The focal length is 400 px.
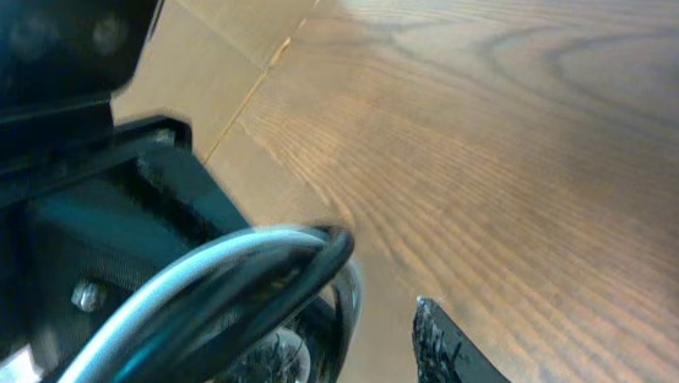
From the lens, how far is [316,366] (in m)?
0.100

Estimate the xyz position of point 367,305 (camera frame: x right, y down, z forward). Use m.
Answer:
(0.028, 0.112, 0.393)

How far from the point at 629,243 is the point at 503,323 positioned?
0.103 metres

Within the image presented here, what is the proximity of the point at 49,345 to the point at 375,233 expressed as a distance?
344 mm

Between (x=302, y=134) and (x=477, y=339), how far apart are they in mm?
424

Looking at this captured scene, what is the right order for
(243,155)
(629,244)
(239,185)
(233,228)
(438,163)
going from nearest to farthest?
(233,228)
(629,244)
(438,163)
(239,185)
(243,155)

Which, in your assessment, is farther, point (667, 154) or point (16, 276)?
point (667, 154)

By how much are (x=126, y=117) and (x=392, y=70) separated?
0.518 m

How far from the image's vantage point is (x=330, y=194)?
20.32 inches

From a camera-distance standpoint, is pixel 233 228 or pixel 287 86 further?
pixel 287 86

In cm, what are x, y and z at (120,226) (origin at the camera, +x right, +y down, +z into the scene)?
(-5.4, 0.9, 9.8)

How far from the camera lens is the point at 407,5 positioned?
59.8 centimetres

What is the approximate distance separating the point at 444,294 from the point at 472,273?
3.1 centimetres

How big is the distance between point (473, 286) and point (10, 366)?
0.296 m

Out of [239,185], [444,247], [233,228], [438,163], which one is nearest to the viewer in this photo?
[233,228]

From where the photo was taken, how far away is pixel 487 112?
0.402 metres

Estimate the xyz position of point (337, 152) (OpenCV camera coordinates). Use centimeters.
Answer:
(-0.2, -5.3, 54.7)

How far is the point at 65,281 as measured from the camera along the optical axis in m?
0.097

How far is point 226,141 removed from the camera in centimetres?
84.3

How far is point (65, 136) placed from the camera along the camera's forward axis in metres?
0.116

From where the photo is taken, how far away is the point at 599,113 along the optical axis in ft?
1.049

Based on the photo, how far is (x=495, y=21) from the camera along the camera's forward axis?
0.452 meters
